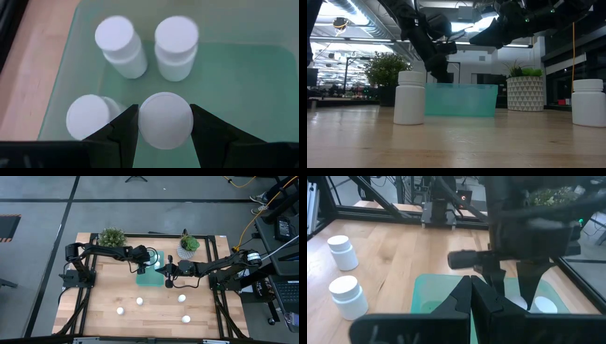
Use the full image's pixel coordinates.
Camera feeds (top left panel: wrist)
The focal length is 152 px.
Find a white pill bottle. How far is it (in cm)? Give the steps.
Position in the image: (164, 118)
Edges: (166, 92), (166, 149)
Apparent size = 149 - 92 = 57 px
Physical size ≈ 3.5 cm
Depth = focal length × physical size / apparent size = 152 × 3.5 / 57 = 9.3 cm
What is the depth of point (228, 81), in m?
0.17
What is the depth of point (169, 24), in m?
0.12
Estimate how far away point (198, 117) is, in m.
0.09
